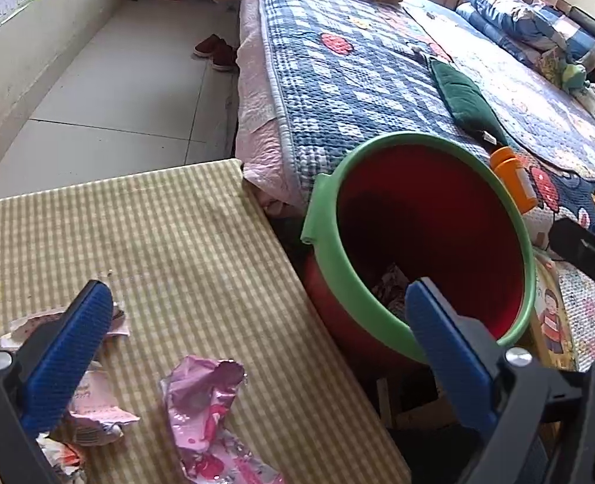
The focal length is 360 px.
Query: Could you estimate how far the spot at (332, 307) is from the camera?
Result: About 0.331 m.
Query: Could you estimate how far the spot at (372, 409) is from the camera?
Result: About 0.311 m.
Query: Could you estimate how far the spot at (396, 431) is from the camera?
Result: About 0.319 m.
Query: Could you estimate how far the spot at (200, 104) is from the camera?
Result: About 1.217 m.
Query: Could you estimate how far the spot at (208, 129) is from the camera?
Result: About 1.148 m.
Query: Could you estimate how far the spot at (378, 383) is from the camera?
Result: About 0.340 m.
